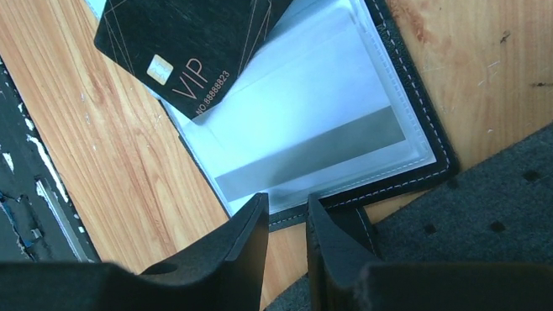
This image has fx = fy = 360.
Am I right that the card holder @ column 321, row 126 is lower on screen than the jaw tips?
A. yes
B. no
B.
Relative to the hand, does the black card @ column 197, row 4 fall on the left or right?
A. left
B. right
A.
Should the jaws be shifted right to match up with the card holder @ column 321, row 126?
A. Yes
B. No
A.
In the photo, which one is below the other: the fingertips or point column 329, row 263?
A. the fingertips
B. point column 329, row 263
B.
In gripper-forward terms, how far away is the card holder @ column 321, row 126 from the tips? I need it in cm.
1.2 centimeters.
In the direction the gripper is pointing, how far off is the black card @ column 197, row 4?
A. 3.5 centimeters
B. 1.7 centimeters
A.
